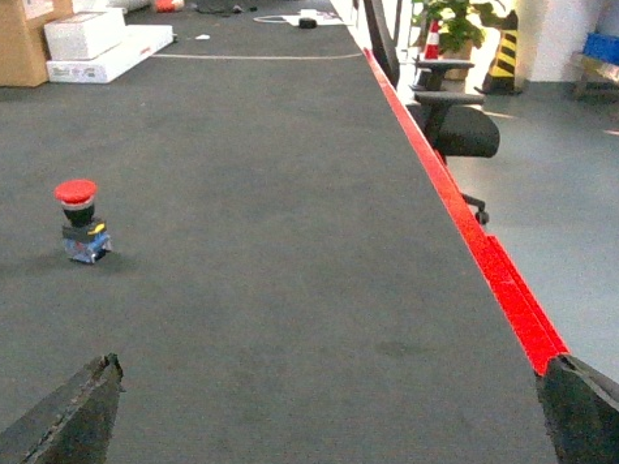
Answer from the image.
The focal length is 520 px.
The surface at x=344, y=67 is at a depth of 135.4 centimeters.
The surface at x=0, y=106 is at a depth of 100.0 centimeters.
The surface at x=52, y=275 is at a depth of 49.9 centimeters.
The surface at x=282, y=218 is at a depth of 63.1 centimeters.
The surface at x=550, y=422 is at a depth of 9.7 centimeters.
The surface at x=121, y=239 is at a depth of 56.7 centimeters.
